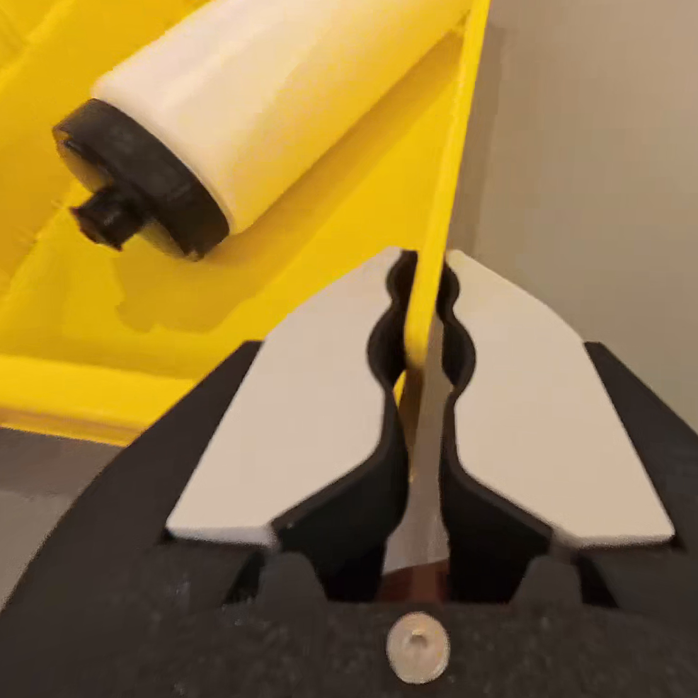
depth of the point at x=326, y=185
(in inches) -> 9.3in
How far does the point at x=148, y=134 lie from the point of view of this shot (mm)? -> 173mm
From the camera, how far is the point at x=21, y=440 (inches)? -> 8.6in
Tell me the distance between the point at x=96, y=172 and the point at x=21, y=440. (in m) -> 0.106m
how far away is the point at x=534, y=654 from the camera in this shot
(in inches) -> 2.0in
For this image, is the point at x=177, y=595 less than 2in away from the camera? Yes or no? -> No
